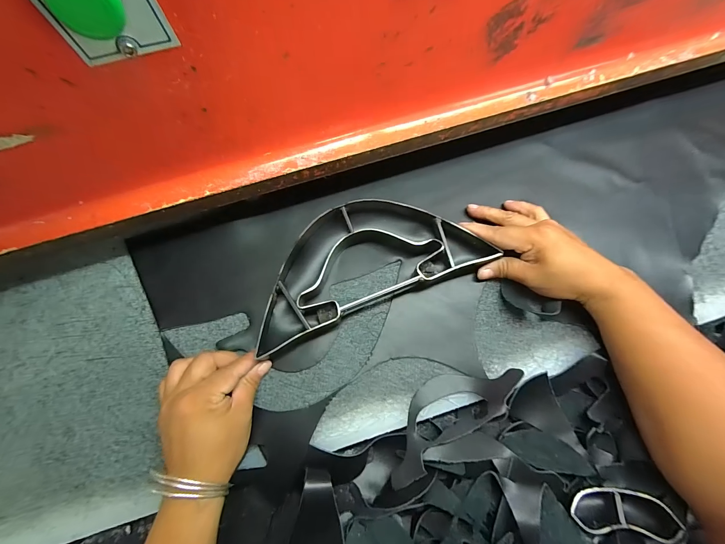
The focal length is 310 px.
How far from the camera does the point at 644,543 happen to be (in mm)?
275

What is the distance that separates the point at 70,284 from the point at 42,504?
21.6cm

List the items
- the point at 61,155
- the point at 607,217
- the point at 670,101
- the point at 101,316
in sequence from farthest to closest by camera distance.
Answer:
the point at 670,101, the point at 607,217, the point at 101,316, the point at 61,155

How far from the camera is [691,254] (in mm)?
357

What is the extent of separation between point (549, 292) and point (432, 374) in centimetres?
14.5

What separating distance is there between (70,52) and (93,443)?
334 millimetres

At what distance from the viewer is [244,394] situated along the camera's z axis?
292 mm

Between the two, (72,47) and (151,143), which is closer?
(72,47)

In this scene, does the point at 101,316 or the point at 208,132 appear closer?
the point at 208,132

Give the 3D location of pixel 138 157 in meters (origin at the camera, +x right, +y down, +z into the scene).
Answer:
(-0.210, -0.107, 0.290)

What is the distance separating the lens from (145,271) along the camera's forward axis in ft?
1.18

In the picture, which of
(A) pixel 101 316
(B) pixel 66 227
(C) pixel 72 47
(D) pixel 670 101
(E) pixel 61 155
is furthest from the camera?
(D) pixel 670 101

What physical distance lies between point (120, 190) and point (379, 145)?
26.7 centimetres

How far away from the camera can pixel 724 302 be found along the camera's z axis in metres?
0.34

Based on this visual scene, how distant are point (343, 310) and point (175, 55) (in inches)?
9.51

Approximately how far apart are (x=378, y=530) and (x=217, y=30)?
431mm

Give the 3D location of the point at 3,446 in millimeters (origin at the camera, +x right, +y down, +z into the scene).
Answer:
(-345, 167, 296)

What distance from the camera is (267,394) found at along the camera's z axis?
1.046 feet

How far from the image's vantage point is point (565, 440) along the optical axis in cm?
31.0

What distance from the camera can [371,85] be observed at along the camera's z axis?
0.929 feet

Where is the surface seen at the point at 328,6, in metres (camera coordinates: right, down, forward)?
(-0.024, -0.187, 0.217)

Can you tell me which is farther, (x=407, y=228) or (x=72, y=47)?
(x=407, y=228)

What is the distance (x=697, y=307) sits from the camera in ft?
1.12
